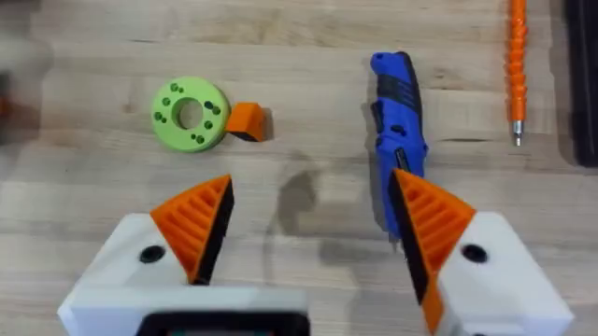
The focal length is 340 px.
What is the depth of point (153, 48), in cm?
42.4
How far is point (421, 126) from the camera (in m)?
0.372
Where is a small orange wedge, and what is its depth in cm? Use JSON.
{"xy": [248, 121], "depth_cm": 33.2}
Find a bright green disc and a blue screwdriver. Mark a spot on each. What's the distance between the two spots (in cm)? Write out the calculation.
Bright green disc: at (191, 113), depth: about 41.5 cm
Blue screwdriver: at (400, 111), depth: about 36.6 cm
Gap in the image plane: about 24.0 cm
Depth gap = 41.5 - 36.6 = 4.9 cm
Total distance = sqrt(gap in the image plane^2 + depth gap^2) = sqrt(24.0^2 + 4.9^2) = 24.5 cm
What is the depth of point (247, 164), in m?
0.410
